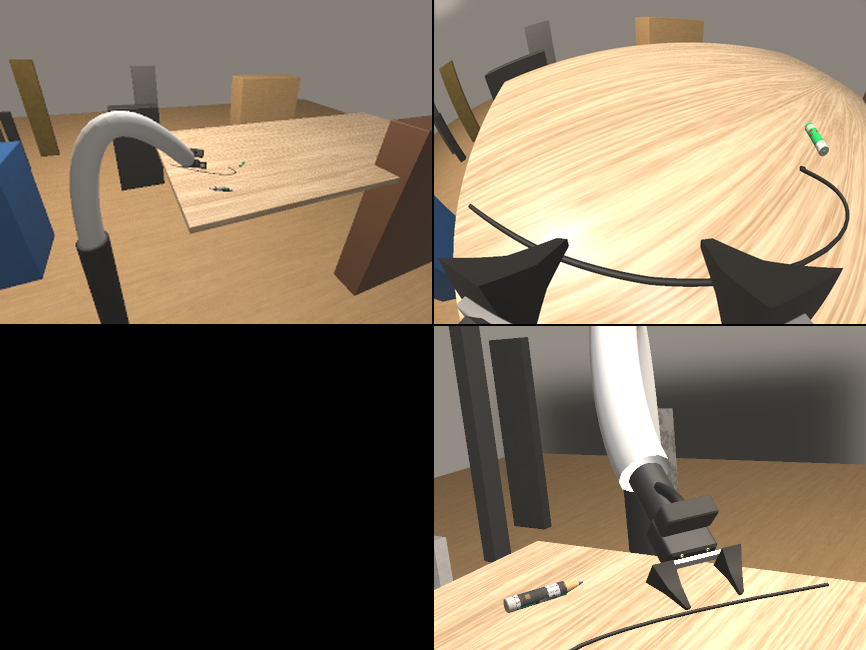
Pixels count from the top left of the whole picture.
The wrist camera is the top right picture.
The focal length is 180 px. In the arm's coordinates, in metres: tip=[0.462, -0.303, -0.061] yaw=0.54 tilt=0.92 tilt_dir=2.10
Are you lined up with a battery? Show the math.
Battery: pixel (817, 139)
Going straight down, the gripper lands at: (634, 254)
Gap right in the picture: about 0.201 m
Gap up in the picture: about 0.090 m
Picture right, in the arm's axes = (cos(yaw), sin(yaw)) = (cos(0.54), sin(0.54)) = (0.858, 0.514)
Picture up, in the arm's axes = (-sin(yaw), cos(yaw)) = (-0.514, 0.858)
Move = gap right * picture right + gap up * picture up = 0.201 * (0.858, 0.514) + 0.090 * (-0.514, 0.858) = (0.126, 0.181) m
Target = tip + move = (0.462, -0.303) + (0.126, 0.181) = (0.588, -0.122) m
Length of the move = sqrt(0.126^2 + 0.181^2) = 0.221 m
Lined up (within 0.02 m)? 0.221 >= 0.02, so no
